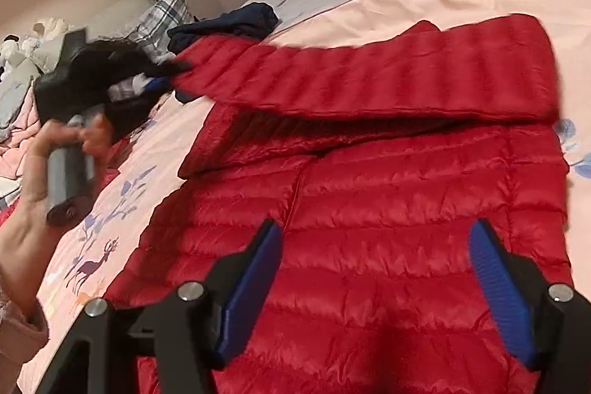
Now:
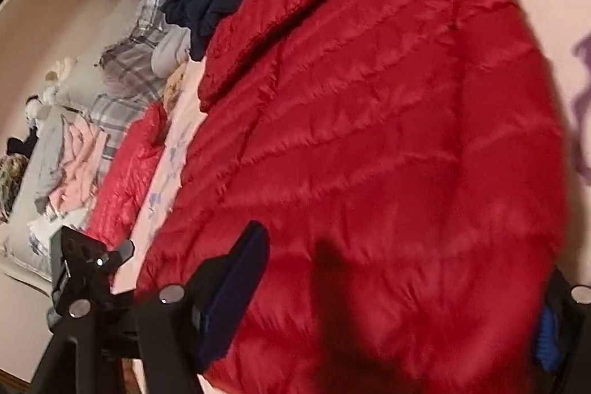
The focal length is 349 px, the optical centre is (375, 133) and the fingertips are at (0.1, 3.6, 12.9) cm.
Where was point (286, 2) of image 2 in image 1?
[325, 105]
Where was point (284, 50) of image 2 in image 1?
[314, 160]
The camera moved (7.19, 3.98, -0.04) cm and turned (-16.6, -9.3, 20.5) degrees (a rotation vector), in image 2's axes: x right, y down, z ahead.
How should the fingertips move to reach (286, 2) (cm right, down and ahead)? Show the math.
Match in image 1: (325, 105)
Lens distortion: too large to triangulate
Estimated depth ≈ 30.3 cm
Right of the camera ≈ -8.3 cm
Down from the camera ≈ -12.3 cm
Offset = (right, down, depth) - fingertips = (-8.3, -12.3, 30.3) - (0.1, 3.6, 12.9) = (-8.4, -15.9, 17.4) cm
Between the fingers? no
